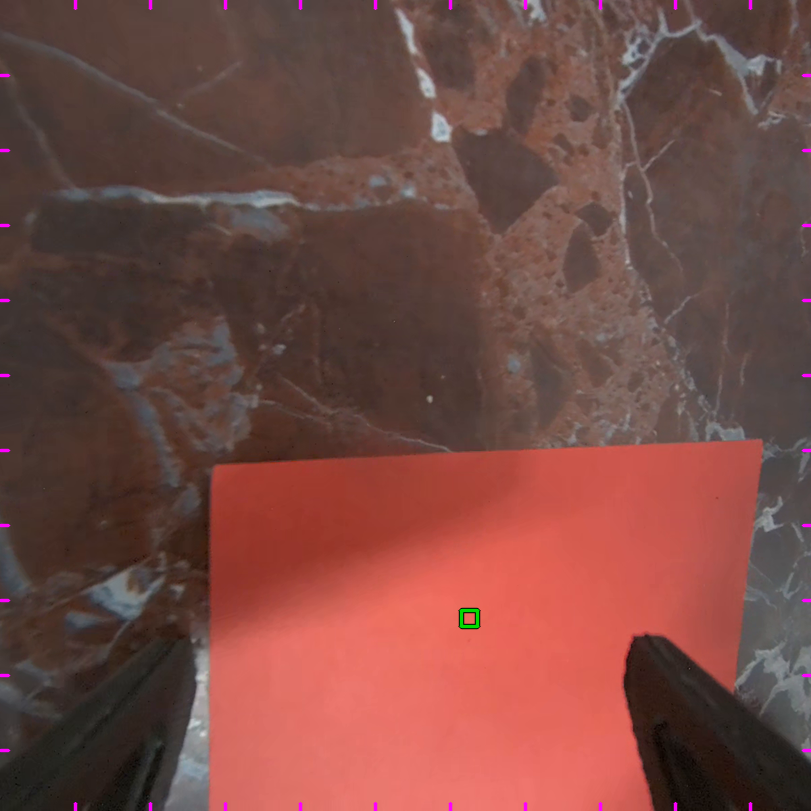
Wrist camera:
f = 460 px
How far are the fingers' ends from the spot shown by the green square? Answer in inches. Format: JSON {"answer_in": 1.5}
